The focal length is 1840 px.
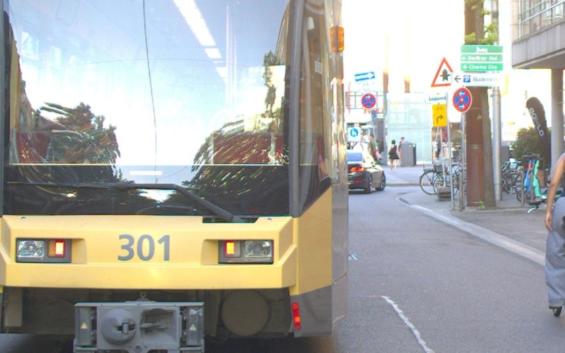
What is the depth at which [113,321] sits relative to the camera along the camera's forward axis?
33.9ft

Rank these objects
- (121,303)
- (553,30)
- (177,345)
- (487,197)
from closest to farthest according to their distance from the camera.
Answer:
(177,345) → (121,303) → (487,197) → (553,30)

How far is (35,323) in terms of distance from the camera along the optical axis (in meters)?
11.8

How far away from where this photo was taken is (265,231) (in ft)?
35.4

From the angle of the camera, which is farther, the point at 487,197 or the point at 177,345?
the point at 487,197

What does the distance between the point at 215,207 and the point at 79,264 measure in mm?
856

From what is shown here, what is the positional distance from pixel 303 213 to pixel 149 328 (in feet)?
3.89

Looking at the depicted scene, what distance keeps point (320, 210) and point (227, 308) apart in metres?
0.94

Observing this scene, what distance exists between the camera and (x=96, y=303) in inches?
449

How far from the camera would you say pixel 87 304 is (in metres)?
11.7

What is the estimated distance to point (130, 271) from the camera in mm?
10664

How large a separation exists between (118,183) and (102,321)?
2.89 feet

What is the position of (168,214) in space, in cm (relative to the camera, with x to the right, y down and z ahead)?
(-67, 23, 1085)

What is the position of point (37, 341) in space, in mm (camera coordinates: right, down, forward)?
(-1558, 1045, 11786)

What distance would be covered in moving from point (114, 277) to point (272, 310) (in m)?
1.15

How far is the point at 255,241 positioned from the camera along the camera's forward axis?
1072cm

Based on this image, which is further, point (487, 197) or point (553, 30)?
point (553, 30)

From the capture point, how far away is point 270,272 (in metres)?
10.9

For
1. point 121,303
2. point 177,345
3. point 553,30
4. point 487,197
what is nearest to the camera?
point 177,345

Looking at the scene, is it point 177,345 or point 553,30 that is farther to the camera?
point 553,30

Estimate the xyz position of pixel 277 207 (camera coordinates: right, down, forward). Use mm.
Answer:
(-29, 187, 11015)

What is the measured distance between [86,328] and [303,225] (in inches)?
69.3

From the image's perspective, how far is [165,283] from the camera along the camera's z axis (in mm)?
10657
